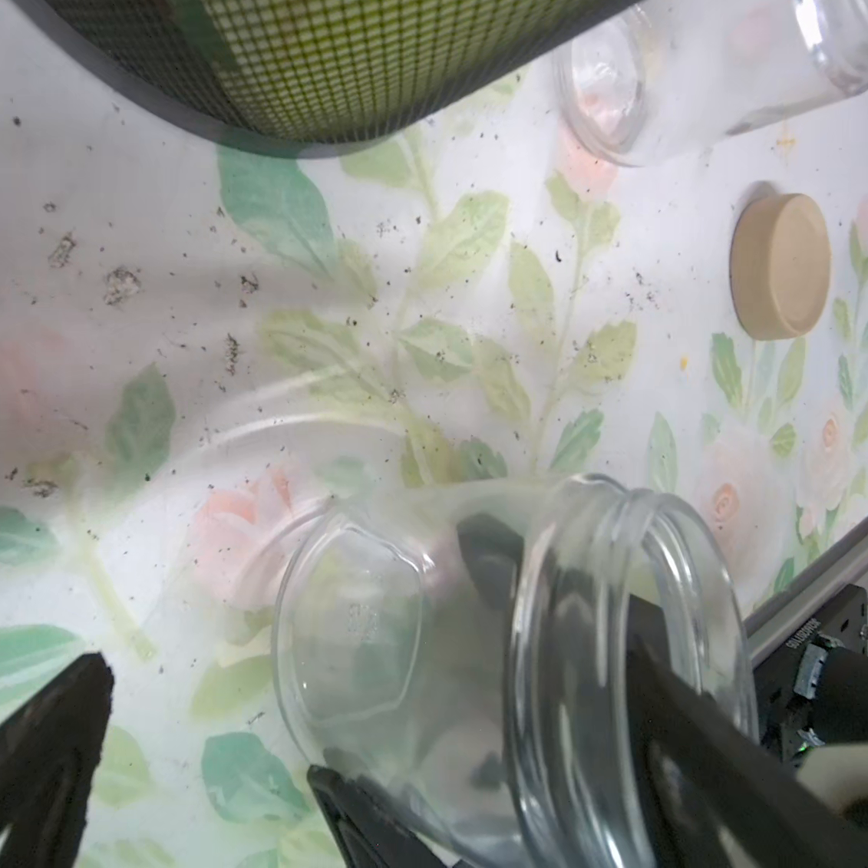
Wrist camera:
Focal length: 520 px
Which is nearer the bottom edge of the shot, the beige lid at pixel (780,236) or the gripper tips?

The gripper tips

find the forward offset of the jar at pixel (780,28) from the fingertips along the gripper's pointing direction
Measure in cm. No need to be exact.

About 13 cm

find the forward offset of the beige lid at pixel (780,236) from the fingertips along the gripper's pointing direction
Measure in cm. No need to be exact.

About 24 cm

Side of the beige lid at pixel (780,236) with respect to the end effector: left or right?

Right

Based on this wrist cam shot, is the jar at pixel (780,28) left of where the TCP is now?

No

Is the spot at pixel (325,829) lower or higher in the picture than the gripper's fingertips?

Lower

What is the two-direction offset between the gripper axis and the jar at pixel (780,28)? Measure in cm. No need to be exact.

13 cm right / 11 cm up

